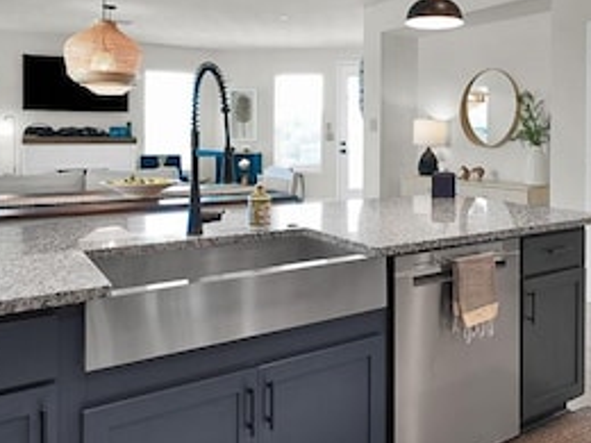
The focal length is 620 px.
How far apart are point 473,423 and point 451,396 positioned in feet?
0.61

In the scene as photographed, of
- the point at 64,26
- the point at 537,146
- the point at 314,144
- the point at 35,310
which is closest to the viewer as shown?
the point at 35,310

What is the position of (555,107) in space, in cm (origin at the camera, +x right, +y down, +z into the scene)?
(202, -87, 444)

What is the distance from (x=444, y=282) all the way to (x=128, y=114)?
8.51 m

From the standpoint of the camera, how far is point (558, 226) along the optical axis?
245 centimetres

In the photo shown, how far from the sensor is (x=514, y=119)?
584 cm

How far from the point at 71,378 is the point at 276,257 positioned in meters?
1.03

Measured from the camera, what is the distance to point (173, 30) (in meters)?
8.65

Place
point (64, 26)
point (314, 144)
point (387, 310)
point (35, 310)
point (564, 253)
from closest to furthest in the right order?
point (35, 310)
point (387, 310)
point (564, 253)
point (64, 26)
point (314, 144)

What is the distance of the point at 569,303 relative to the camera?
2.64 meters

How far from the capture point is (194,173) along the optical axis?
2365 mm

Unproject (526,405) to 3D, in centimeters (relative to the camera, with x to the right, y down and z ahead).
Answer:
(97, 76, 257)

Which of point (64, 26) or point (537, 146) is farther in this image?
point (64, 26)

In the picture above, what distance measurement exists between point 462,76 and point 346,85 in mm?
3848

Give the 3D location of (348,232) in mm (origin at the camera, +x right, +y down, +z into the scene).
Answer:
(211, 33, 2286)

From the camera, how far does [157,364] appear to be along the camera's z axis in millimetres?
1780

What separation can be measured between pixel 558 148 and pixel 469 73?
2255 mm

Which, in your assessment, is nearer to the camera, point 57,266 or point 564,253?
point 57,266

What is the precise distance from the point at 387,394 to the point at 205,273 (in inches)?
31.5

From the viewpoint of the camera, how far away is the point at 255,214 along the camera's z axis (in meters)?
2.55

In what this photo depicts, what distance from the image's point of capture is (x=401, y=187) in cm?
681

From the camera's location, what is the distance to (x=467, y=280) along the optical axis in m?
2.21

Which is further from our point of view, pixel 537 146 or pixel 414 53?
pixel 414 53
